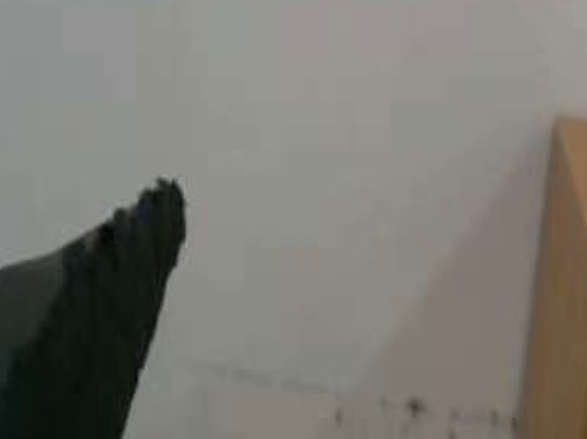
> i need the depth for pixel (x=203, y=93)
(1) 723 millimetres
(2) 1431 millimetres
(1) 723 millimetres
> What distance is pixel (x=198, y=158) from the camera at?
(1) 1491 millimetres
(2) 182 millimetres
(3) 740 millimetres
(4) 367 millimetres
(3) 740 millimetres
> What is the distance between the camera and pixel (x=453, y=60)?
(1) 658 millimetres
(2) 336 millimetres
(1) 658 millimetres
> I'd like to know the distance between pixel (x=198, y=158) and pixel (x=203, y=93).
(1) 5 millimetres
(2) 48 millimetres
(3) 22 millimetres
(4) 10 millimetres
(2) 48 millimetres
